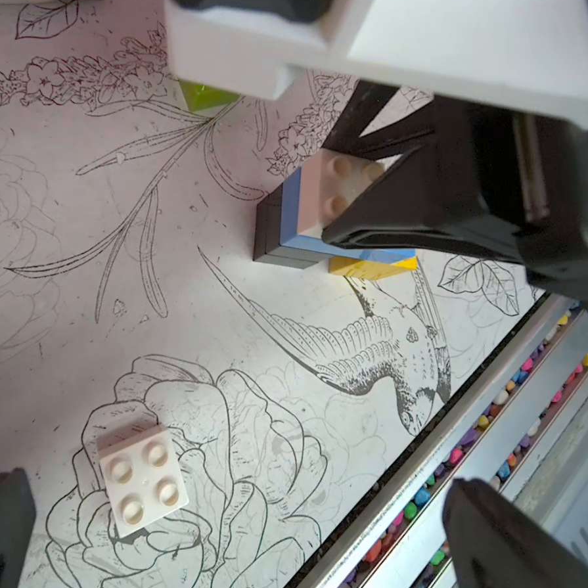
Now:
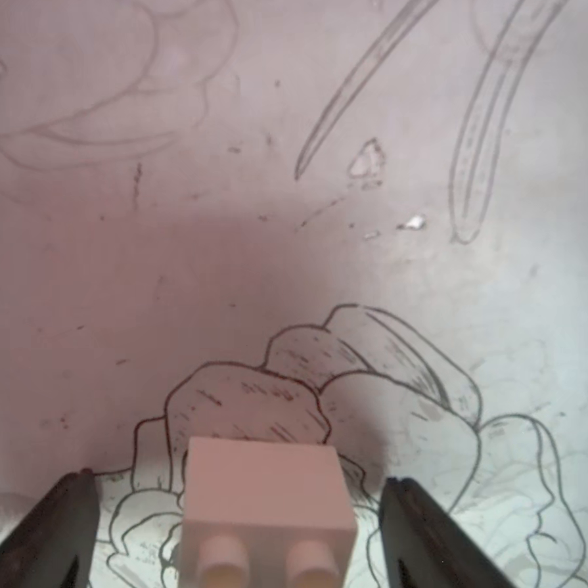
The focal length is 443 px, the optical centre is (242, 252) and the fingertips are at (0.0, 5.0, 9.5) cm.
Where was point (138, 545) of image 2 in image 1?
[95, 535]
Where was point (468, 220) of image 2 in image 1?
[162, 309]
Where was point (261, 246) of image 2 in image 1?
[94, 351]
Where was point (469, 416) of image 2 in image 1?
[208, 381]
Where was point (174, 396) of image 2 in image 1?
[84, 434]
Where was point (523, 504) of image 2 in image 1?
[256, 410]
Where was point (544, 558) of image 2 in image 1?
[284, 433]
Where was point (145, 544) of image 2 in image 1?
[99, 532]
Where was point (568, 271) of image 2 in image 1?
[206, 310]
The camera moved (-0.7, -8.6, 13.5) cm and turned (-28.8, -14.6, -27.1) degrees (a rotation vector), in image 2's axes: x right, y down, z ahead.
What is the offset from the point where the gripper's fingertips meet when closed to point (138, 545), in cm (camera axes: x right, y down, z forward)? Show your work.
In image 1: (95, 535)
Lens distortion: small
Without the rotation = (95, 535) rotated by (28.8, 14.6, 27.1) degrees = (178, 226)
Parallax in y = 226 − 545 = -319 px
Pixels from centre = 226 − 252 = -26 px
Depth = (focal length × move down − pixels from centre × move ahead) ÷ parallax = (443 × (-8.6) − (-26) × 13.5) ÷ (-319) = (-3809.8 − (-351)) ÷ (-319) = -3458.8 ÷ (-319) = 10.8 cm
Right of the camera ≈ -2.5 cm
Down from the camera ≈ 6.7 cm
From the fingertips = (right, down, depth) − fingertips = (-2.5, 6.7, 10.8) − (0.0, 5.0, 9.5) = (-2.5, 1.7, 1.3) cm
Would the fingertips close on that exact spot? no
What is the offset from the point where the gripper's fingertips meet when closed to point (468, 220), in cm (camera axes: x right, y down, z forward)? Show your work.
In image 1: (162, 309)
Lens distortion: small
Without the rotation = (162, 309) rotated by (28.8, 14.6, 27.1) degrees = (310, 67)
Parallax in x = 310 − 468 = -158 px
Pixels from centre = 310 − 242 = 68 px
Depth = (focal length × move right − pixels from centre × move ahead) ÷ parallax = (443 × (-0.7) − 68 × 13.5) ÷ (-158) = (-310.1 − 918) ÷ (-158) = -1228.1 ÷ (-158) = 7.8 cm
Right of the camera = (x − centre x) × depth ÷ focal length = (468 − 242) × 7.8 ÷ 443 = 4.0 cm
Down from the camera = (y − centre y) × depth ÷ focal length = (220 − 252) × 7.8 ÷ 443 = -0.6 cm
From the fingertips = (right, down, depth) − fingertips = (4.0, -0.6, 7.8) − (0.0, 5.0, 9.5) = (4.0, -5.6, -1.7) cm
Would the fingertips close on that exact spot? no
